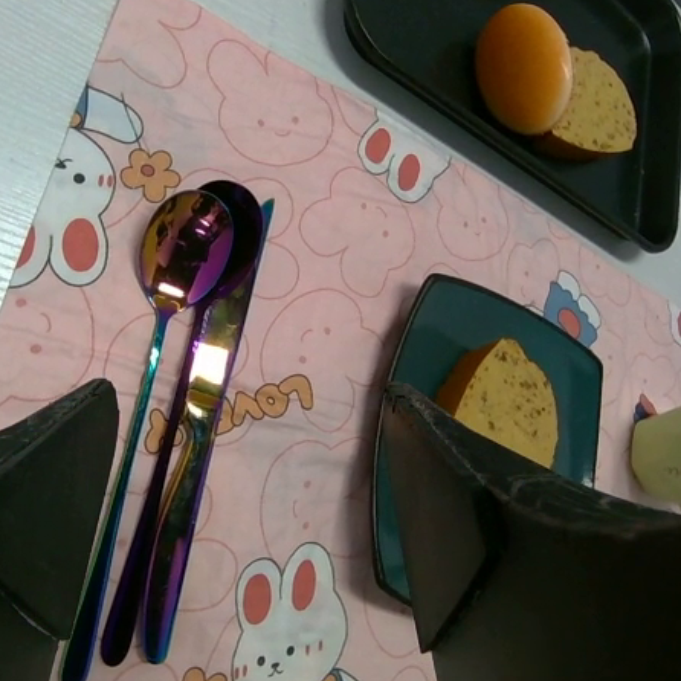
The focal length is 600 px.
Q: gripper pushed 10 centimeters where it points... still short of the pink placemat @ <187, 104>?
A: yep
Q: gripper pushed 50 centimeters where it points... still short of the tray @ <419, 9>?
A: nope
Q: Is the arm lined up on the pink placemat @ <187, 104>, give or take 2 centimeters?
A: nope
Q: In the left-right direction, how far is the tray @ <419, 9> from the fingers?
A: right: 9.9 centimeters
